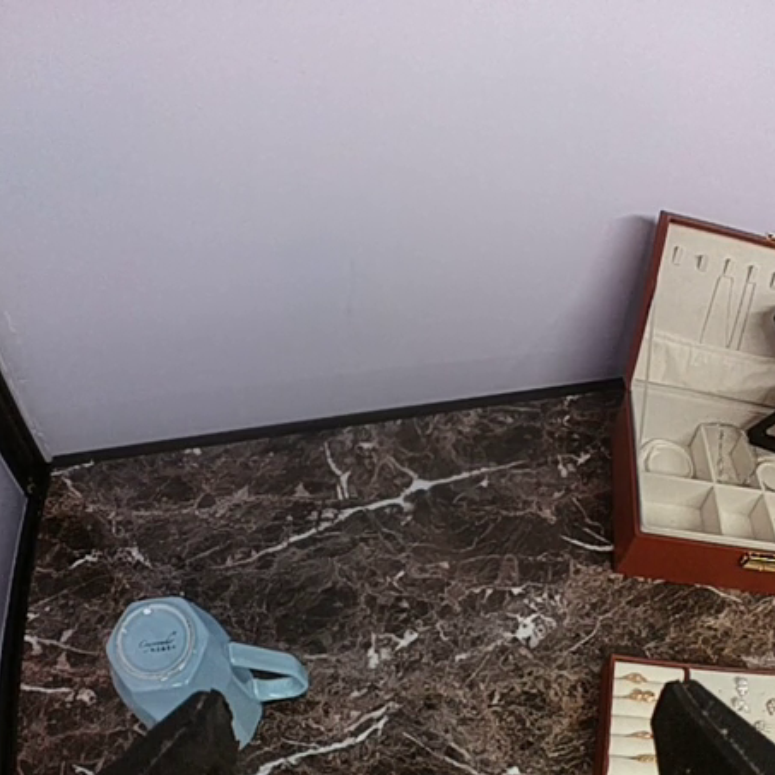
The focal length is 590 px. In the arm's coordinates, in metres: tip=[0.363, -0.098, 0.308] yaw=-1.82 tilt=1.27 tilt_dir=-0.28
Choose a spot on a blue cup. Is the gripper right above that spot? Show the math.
Blue cup: at (168, 650)
Where the gripper would land: below the image
Offset right in the image ≈ -0.134 m
Offset up in the image ≈ 0.090 m
Image right, in the arm's axes = (cos(yaw), sin(yaw)) = (cos(-1.82), sin(-1.82)) = (-0.247, -0.969)
Image up, in the arm's axes = (-sin(yaw), cos(yaw)) = (0.969, -0.247)
Move = offset right * image right + offset up * image up = -0.134 * (-0.247, -0.969) + 0.090 * (0.969, -0.247) = (0.120, 0.108) m
New position = tip + move = (0.363, -0.098) + (0.120, 0.108) = (0.483, 0.010) m
Length of the move = sqrt(0.120^2 + 0.108^2) = 0.161 m
Lined up (within 0.02 m)? 0.161 >= 0.02, so no
